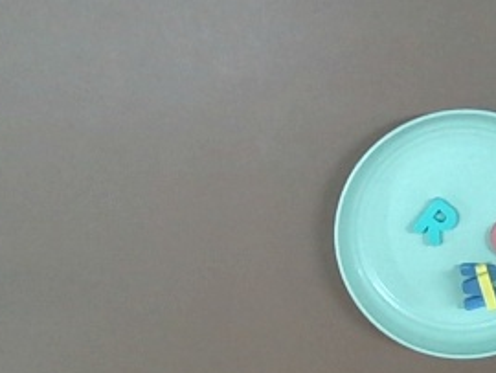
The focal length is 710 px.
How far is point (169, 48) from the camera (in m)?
0.58
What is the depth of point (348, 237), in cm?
57.4
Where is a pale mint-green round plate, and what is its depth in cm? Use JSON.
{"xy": [485, 162], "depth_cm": 56.3}
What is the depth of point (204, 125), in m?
0.59
